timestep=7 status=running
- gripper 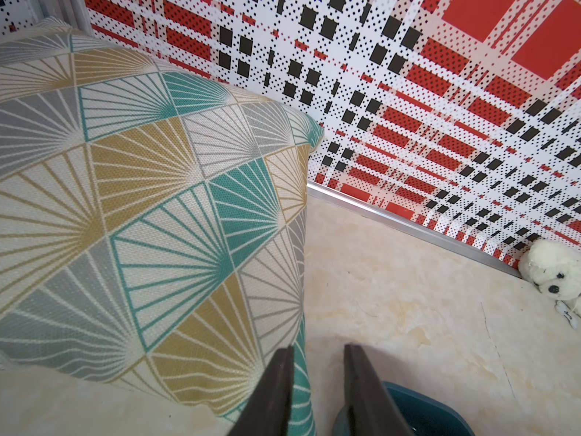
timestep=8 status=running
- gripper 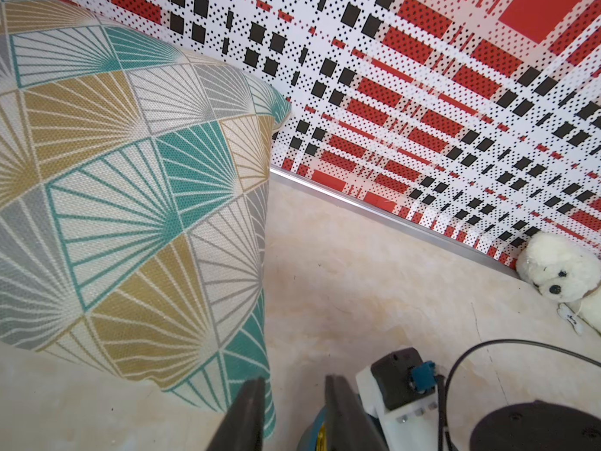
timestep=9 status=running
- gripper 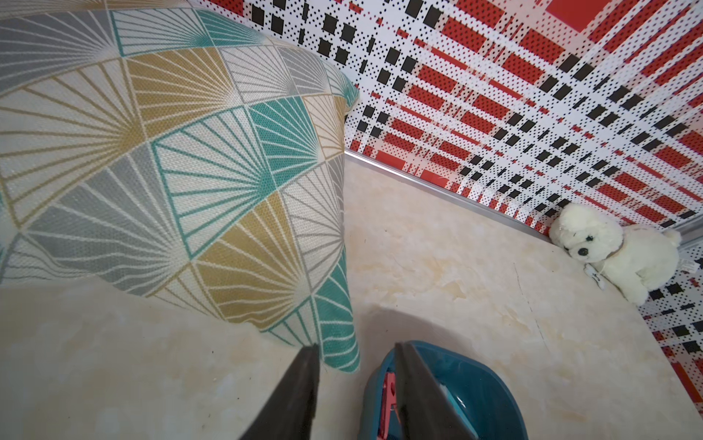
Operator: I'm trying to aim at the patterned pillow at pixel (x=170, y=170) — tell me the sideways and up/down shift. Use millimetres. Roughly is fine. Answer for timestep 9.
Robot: 116 mm left, then 42 mm up
